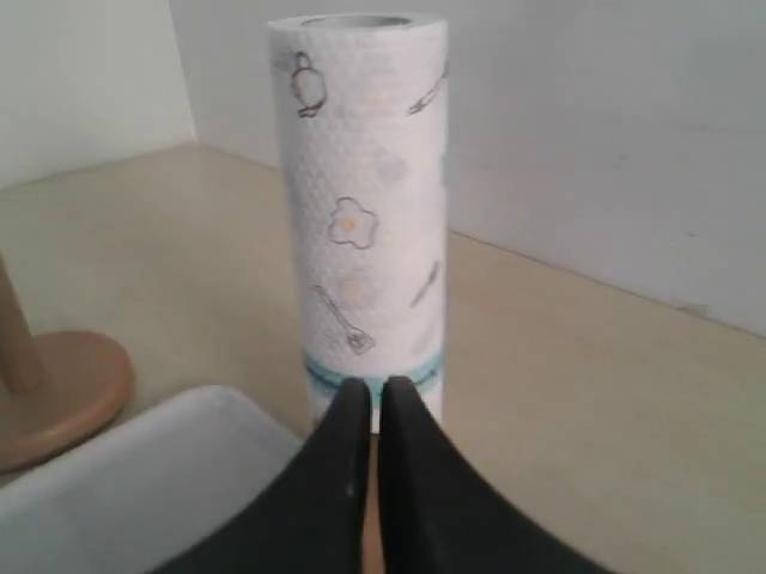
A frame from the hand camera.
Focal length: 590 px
alignment offset from the gripper's centerline to the roll located at (365, 215) - Left: 5 mm, up: 3 mm.
the roll located at (365, 215) offset from fingertips along pointing direction - 143 mm.
